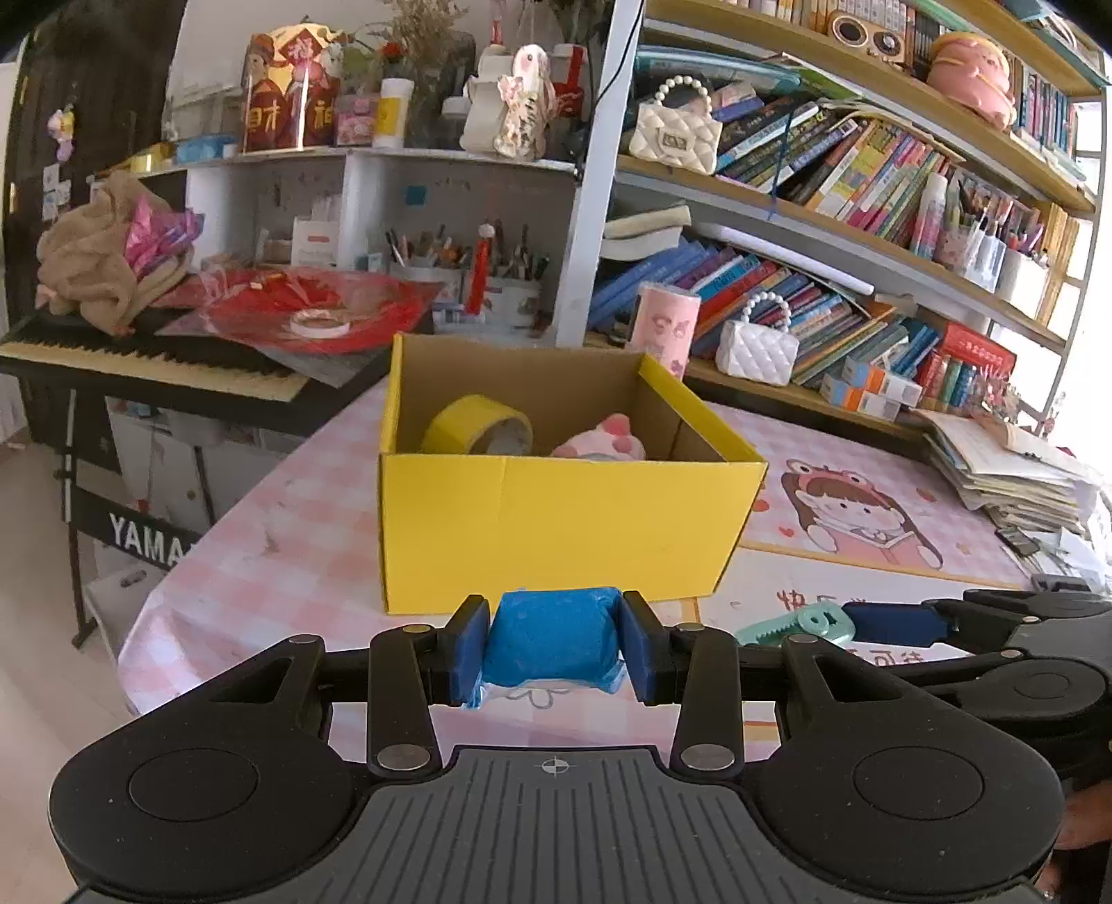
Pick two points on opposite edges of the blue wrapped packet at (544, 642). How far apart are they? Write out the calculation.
Physical size ~ 2.4 cm
Opposite edges: (541, 591), (547, 682)
Size in the image = sqrt((547 - 541)**2 + (682 - 591)**2) = 91 px
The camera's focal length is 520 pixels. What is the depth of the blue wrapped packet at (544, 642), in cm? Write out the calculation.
Depth = focal length * physical size / size in the image = 520 * 2.4 / 91 = 13.7 cm
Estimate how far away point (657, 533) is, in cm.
32.4
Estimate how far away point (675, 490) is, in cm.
30.7
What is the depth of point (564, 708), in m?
0.28
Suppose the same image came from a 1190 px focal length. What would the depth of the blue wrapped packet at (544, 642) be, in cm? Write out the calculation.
Depth = focal length * physical size / size in the image = 1190 * 2.4 / 91 = 31.4 cm
